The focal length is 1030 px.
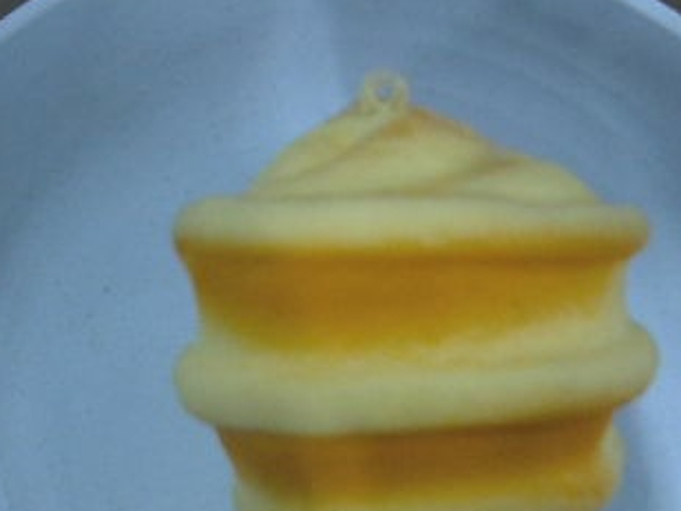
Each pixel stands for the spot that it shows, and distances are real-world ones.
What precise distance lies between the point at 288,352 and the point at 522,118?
99 millimetres

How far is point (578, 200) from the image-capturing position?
0.388ft

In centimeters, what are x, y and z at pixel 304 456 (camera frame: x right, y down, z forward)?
(-0.4, 2.0, 10.4)

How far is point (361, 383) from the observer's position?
4.06 inches

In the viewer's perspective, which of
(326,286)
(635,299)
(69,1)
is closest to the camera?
(326,286)

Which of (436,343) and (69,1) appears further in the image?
(69,1)

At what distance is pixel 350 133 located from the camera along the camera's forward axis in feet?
0.38

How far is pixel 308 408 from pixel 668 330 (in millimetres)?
114

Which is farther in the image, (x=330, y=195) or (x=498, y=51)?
(x=498, y=51)

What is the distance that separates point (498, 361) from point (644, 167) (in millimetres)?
92

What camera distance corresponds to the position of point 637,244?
0.13 m

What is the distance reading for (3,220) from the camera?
0.645 feet

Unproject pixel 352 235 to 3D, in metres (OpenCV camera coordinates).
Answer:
(0.001, -0.002, 0.101)

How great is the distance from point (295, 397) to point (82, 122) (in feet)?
0.35

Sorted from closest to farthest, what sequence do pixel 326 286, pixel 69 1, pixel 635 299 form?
1. pixel 326 286
2. pixel 69 1
3. pixel 635 299

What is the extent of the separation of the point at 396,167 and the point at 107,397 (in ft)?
0.40

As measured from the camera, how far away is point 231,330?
0.351ft

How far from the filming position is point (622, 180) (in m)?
0.19

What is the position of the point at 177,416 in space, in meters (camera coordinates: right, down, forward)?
(-0.033, 0.033, 0.209)

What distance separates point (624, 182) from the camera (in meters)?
0.19

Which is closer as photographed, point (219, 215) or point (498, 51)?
point (219, 215)

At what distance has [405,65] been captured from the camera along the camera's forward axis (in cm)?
18.7

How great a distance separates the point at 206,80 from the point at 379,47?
0.03 meters
